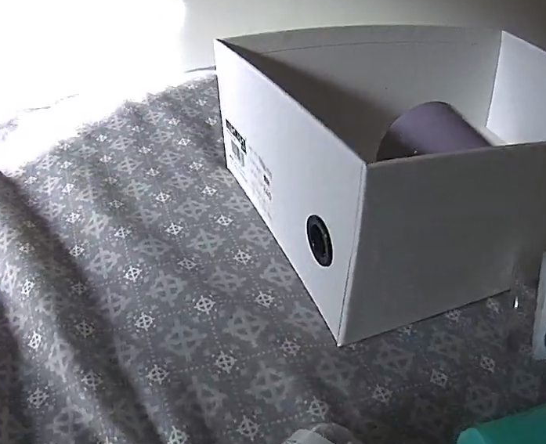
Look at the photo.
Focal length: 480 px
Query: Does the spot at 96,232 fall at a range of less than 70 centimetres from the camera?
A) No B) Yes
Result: B
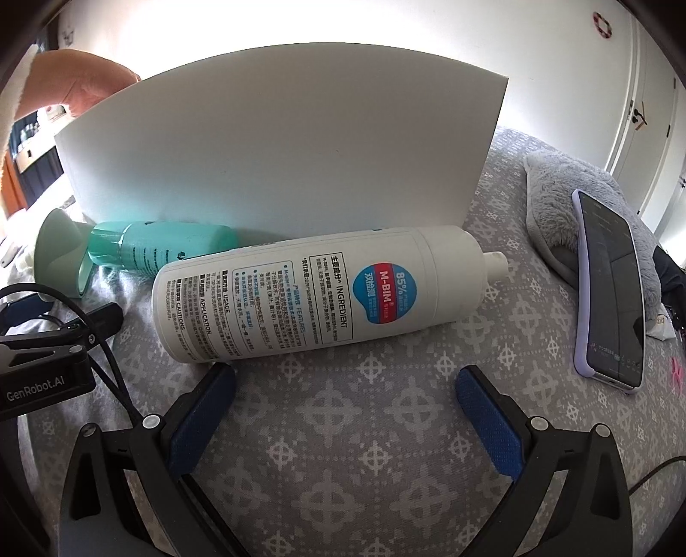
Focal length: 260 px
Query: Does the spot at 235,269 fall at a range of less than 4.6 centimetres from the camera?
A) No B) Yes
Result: A
